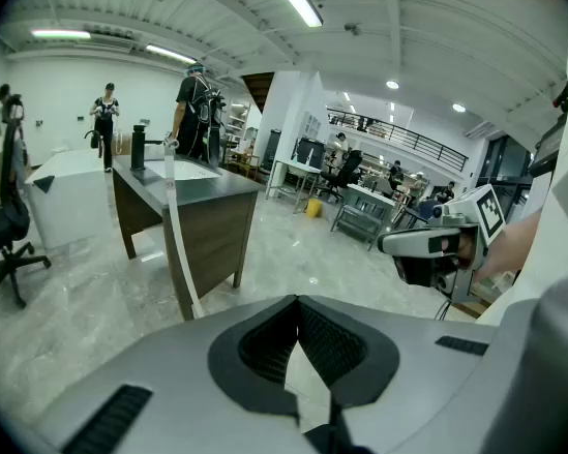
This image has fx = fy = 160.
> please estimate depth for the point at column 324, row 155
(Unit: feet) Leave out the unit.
9.2
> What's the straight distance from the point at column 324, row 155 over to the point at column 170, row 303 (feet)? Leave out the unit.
10.1
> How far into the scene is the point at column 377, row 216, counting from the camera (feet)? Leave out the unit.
7.7
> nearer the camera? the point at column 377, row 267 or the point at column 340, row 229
point at column 377, row 267
